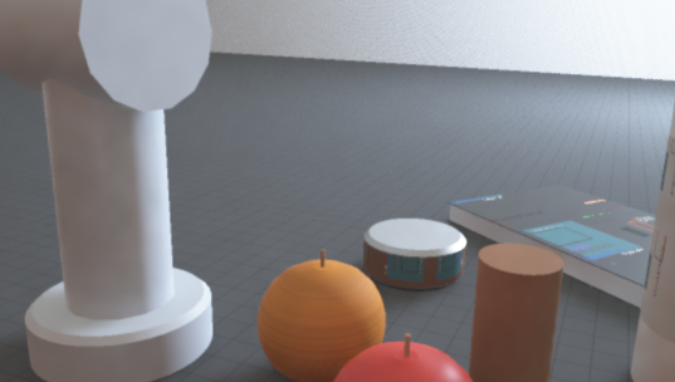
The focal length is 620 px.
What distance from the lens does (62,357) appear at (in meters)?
0.347

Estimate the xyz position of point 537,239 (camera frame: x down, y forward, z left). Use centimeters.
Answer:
(4.4, 54.5, -18.0)

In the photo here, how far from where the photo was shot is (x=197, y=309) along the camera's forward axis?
0.381 m

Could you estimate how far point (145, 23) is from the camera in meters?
0.319

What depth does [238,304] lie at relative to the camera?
1.511ft

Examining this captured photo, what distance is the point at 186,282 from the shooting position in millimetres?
414

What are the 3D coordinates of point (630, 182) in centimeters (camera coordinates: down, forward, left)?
(-1.1, 82.4, -40.2)

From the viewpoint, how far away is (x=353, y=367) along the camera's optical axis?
10.59 inches

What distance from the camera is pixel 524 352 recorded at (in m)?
0.316

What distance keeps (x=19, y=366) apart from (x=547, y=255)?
31.6 cm

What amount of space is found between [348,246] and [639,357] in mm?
280

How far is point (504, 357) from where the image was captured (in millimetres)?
320
